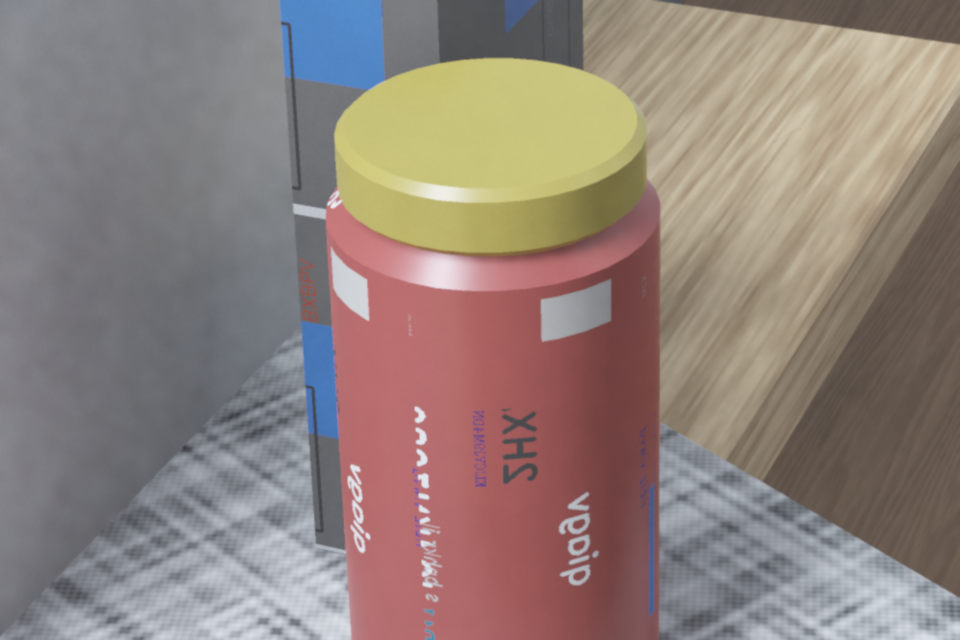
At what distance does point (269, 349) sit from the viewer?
2.619 feet

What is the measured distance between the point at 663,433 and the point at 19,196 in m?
0.19

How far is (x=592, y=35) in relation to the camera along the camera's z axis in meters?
0.97

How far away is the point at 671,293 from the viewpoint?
825 mm

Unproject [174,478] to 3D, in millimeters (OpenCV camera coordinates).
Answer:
(-77, 40, 749)

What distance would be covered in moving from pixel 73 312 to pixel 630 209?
0.16 meters

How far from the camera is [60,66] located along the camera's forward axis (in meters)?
0.67

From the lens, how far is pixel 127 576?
71.2 cm

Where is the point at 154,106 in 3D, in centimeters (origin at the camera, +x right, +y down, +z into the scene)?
(-7.8, -5.1, 71.5)

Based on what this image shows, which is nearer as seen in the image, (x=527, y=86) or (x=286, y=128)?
(x=527, y=86)

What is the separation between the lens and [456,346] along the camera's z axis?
0.59 meters

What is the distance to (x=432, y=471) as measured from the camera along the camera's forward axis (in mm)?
607

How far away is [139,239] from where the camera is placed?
72.0 centimetres

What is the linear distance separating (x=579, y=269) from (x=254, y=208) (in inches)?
8.04

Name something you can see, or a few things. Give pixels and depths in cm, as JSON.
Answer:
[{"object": "jar", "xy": [497, 356], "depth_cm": 59.0}]

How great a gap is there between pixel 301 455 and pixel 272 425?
0.02 metres

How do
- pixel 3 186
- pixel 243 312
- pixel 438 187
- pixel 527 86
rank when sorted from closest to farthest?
pixel 438 187
pixel 527 86
pixel 3 186
pixel 243 312

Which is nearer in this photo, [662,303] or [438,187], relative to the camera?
[438,187]
